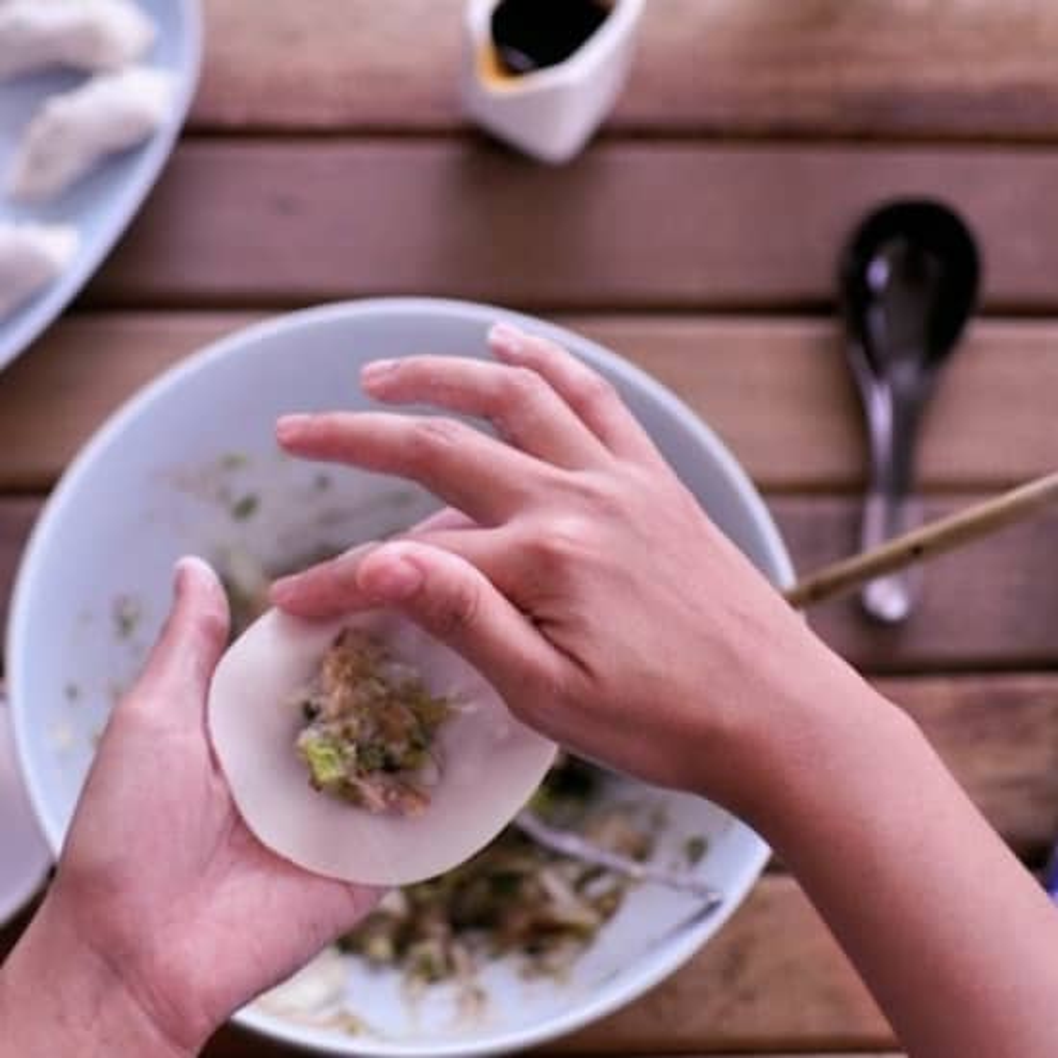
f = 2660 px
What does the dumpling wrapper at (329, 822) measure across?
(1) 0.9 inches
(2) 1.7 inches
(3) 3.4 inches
3
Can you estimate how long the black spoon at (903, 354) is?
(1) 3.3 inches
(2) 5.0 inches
2
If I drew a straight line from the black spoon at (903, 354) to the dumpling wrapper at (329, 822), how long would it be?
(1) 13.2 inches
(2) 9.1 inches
2
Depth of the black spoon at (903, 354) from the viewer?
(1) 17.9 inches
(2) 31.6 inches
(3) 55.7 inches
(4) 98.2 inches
2
